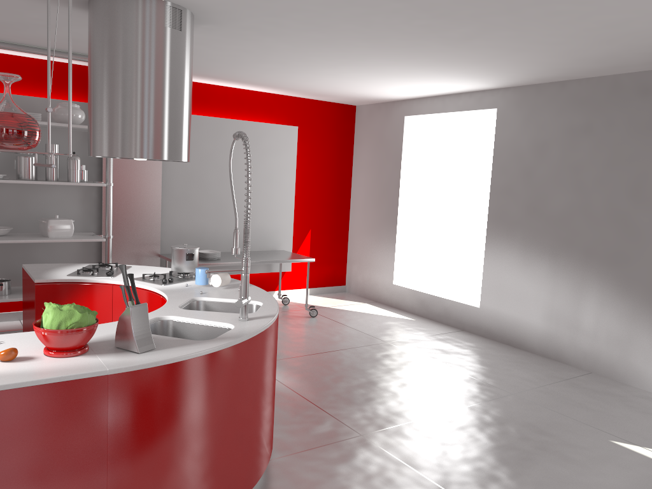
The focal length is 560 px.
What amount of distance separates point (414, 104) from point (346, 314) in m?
2.65

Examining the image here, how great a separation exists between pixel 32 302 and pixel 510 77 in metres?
4.35

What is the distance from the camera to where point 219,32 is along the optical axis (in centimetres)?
409

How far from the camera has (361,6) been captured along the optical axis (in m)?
3.29

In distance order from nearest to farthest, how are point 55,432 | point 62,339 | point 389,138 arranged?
point 55,432
point 62,339
point 389,138

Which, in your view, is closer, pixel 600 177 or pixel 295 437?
pixel 295 437

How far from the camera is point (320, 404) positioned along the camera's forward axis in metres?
4.00

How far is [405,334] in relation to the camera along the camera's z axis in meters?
5.96

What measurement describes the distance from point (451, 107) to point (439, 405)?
356 centimetres

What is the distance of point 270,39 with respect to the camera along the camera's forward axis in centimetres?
422

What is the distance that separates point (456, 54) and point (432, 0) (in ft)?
4.35

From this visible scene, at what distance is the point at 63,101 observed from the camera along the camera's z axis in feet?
17.8

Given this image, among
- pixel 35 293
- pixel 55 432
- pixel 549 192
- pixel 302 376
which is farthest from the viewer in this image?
pixel 549 192

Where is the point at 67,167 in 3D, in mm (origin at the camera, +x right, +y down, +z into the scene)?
(-2337, -699, 5099)

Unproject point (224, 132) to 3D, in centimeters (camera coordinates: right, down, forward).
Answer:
(-115, -127, 639)

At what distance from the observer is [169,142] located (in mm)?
3532

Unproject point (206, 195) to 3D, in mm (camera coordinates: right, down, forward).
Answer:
(-1346, -556, 6367)

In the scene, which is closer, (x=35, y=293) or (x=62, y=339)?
(x=62, y=339)

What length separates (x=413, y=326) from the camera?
629 cm

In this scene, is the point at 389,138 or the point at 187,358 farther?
the point at 389,138

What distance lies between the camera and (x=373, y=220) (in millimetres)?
7498

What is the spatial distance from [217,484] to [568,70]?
4222mm

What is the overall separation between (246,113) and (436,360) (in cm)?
370
